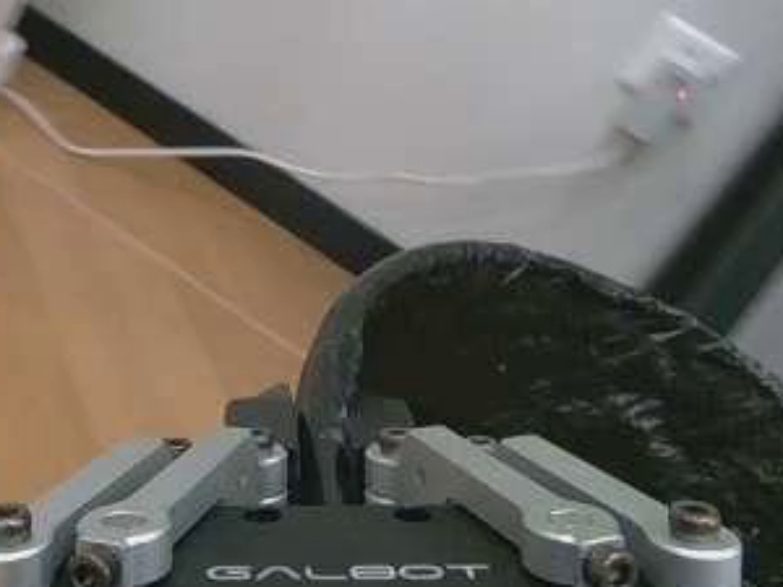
Depth to the wall socket near x=666, y=82, please.
a. 104.2cm
b. 50.9cm
Answer: a. 104.2cm
Set the gripper width for the wall socket near x=666, y=82: how wide is it?
a. 3.8cm
b. 8.1cm
Answer: b. 8.1cm
From the image, estimate how long the wall socket near x=666, y=82 really is.
a. 17.7cm
b. 24.9cm
c. 12.6cm
d. 9.0cm
Answer: c. 12.6cm
